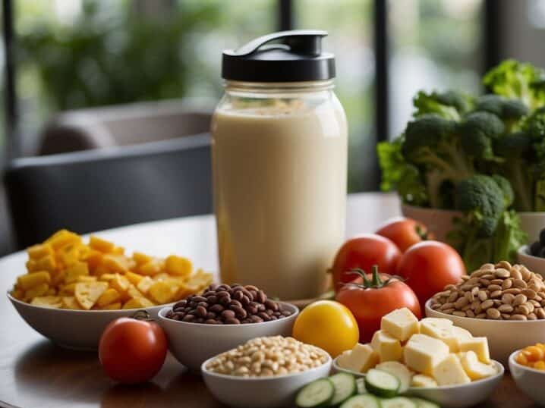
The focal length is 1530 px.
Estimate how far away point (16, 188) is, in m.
1.80
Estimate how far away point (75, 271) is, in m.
1.30
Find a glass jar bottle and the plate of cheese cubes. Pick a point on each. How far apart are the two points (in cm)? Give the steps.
Glass jar bottle: at (279, 166), depth ≈ 134.4 cm
Plate of cheese cubes: at (427, 360), depth ≈ 112.2 cm
Offset in the image plane ≈ 19.6 cm
Depth offset = 134.4 − 112.2 = 22.2 cm
Total distance = √(offset in the image plane² + depth offset²) = √(19.6² + 22.2²) = 29.6 cm
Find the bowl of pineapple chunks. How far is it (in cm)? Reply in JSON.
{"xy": [95, 286], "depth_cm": 127.7}
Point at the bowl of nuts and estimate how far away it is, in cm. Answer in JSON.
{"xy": [513, 308], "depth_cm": 121.1}
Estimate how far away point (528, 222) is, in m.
1.45
